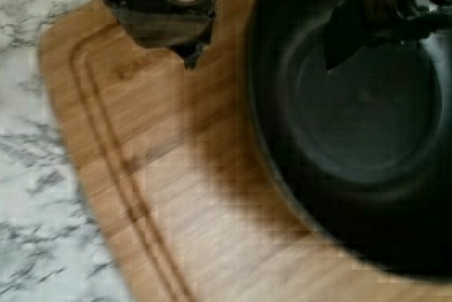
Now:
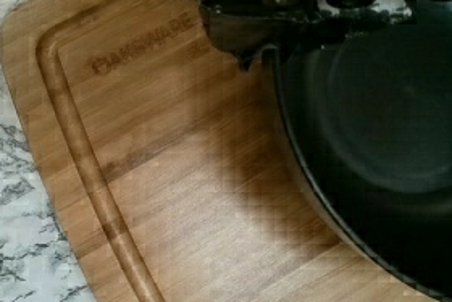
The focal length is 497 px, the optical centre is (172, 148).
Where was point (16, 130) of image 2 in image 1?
[50, 127]
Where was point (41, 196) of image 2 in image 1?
[71, 185]
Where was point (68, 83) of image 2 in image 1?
[97, 87]
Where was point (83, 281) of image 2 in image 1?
[108, 258]
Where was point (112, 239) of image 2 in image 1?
[135, 222]
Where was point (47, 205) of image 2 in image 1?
[77, 193]
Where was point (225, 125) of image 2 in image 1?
[230, 124]
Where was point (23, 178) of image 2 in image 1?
[55, 169]
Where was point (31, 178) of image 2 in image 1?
[62, 169]
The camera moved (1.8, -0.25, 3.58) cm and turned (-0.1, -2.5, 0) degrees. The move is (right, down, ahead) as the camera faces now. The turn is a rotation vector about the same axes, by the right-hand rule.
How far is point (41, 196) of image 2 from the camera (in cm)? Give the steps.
Match in image 1: (71, 185)
Lens distortion: small
Without the rotation = (71, 185) rotated by (0.1, 2.5, 0) degrees = (93, 184)
Disparity in x = 93 - 41 = 52 px
Pixels from centre = 93 - 172 = -79 px
Depth = (focal length * move right - pixels from centre * move ahead) / disparity = (497 * 1.8 - (-79) * 3.58) / 52 = (894.6 - (-282.82)) / 52 = 1177.42 / 52 = 22.6 cm
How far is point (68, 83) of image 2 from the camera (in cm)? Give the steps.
Match in image 1: (97, 87)
Lens distortion: small
Without the rotation = (97, 87) rotated by (0.1, 2.5, 0) degrees = (119, 86)
Disparity in x = 119 - 68 = 51 px
Pixels from centre = 119 - 172 = -53 px
Depth = (focal length * move right - pixels from centre * move ahead) / disparity = (497 * 1.8 - (-53) * 3.58) / 51 = (894.6 - (-189.74)) / 51 = 1084.34 / 51 = 21.3 cm
